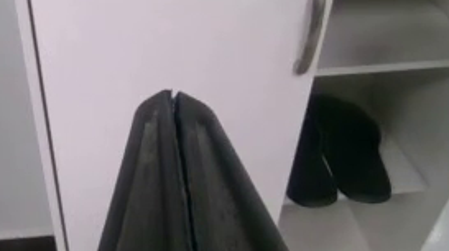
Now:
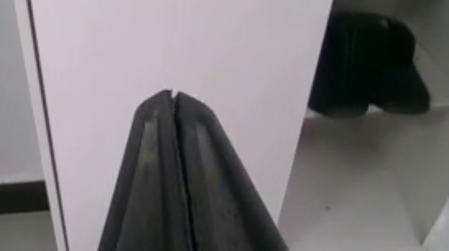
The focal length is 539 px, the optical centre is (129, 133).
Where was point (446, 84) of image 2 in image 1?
[408, 173]
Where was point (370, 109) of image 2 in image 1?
[339, 197]
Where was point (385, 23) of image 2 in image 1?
[358, 111]
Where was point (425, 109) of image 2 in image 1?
[386, 197]
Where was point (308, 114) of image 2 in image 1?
[286, 200]
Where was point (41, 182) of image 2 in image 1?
[51, 234]
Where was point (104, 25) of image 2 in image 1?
[113, 157]
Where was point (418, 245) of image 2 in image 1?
out of view
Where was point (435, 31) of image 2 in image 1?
[401, 121]
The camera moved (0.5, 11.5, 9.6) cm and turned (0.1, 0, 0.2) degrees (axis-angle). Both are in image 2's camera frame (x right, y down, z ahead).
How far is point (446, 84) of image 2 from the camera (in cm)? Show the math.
Same point in image 1: (408, 173)
Lens distortion: small
Without the rotation = (408, 173) rotated by (-0.1, 0, -0.2) degrees = (408, 173)
Parallax in y = 173 - 84 = 89 px
Pixels from centre = 173 - 133 = 40 px
Depth = (focal length × move down - pixels from centre × move ahead) / parallax = (539 × 11.5 - 40 × 9.6) / 89 = (6198.5 - 384) / 89 = 5814.5 / 89 = 65.3 cm
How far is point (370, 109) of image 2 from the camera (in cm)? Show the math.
Same point in image 1: (339, 197)
Lens distortion: small
Without the rotation = (339, 197) rotated by (-0.1, 0, -0.2) degrees = (339, 197)
Parallax in y = 197 - 109 = 88 px
Pixels from centre = 197 - 133 = 64 px
Depth = (focal length × move down - pixels from centre × move ahead) / parallax = (539 × 11.5 - 64 × 9.6) / 88 = (6198.5 - 614.4) / 88 = 5584.1 / 88 = 63.5 cm
